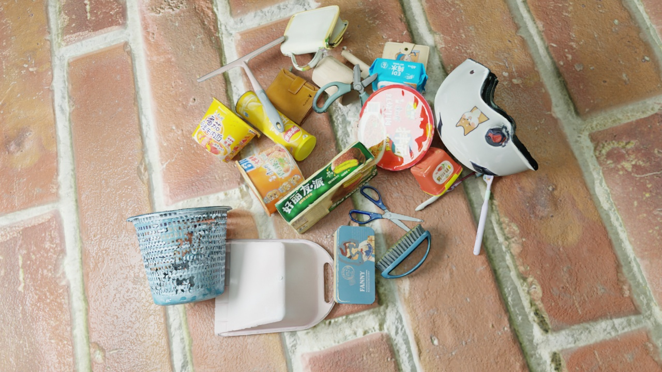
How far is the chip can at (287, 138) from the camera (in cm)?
116.6
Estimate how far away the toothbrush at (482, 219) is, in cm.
105.9
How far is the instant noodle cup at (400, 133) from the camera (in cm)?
108.8
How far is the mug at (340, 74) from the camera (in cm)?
117.2
